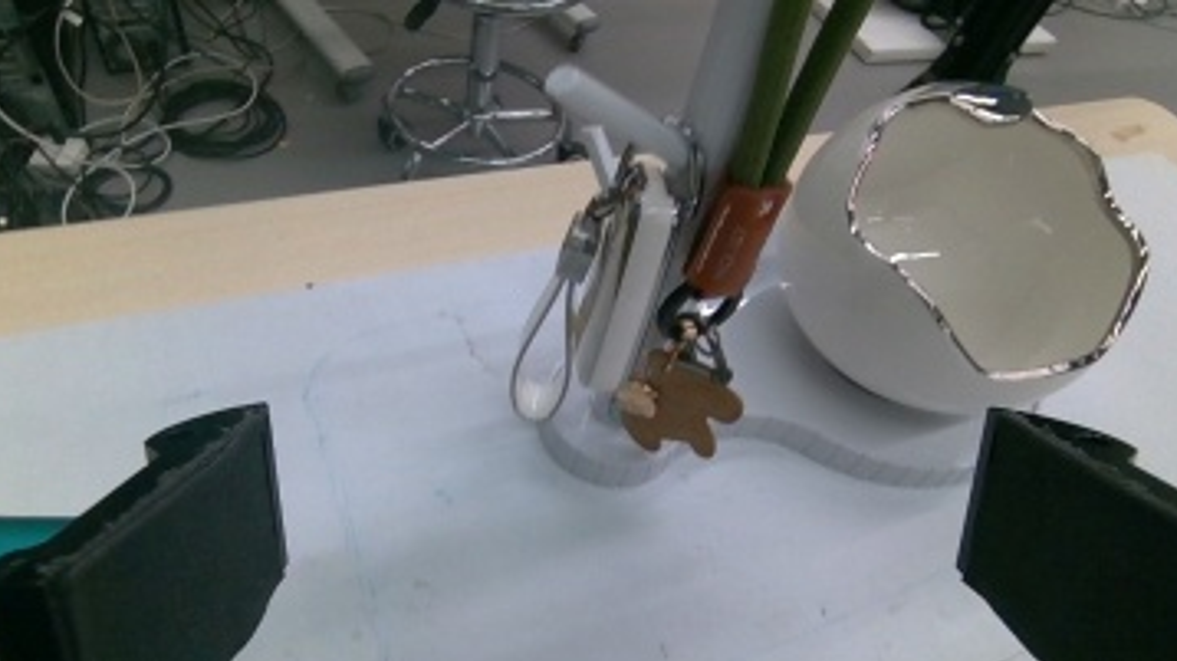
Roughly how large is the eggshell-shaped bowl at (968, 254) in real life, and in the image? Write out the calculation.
Real size ≈ 14.1 cm
Opposite edges: (818, 346), (1097, 160)
Size in pixels = √((1097 − 818)² + (346 − 160)²) = 335 px
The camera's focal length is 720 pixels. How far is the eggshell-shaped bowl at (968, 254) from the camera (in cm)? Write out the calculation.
Distance from the camera = focal length × real size ÷ size in pixels = 720 × 14.1 ÷ 335 = 30.3 cm
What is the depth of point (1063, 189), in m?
0.296
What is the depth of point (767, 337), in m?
0.321
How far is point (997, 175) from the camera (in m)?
0.304
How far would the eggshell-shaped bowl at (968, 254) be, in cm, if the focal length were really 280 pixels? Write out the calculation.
Distance from the camera = focal length × real size ÷ size in pixels = 280 × 14.1 ÷ 335 = 11.8 cm
